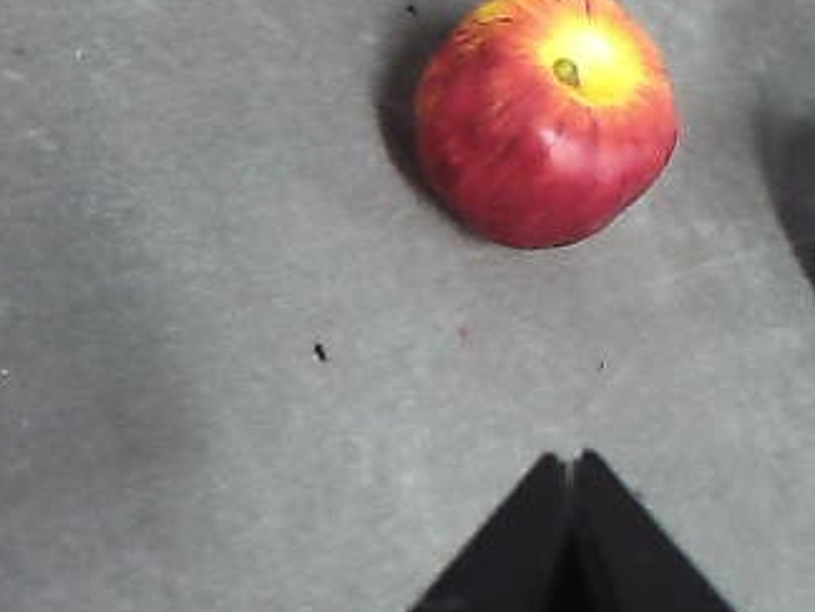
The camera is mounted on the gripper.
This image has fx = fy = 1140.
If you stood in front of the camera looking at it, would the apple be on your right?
no
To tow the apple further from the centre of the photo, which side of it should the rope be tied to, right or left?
right
